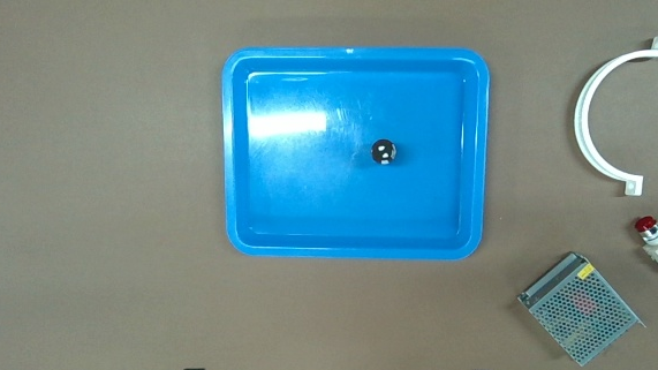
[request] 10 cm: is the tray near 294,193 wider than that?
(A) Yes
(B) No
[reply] (A) Yes
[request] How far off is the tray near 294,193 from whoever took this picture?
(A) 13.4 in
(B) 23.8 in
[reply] (B) 23.8 in
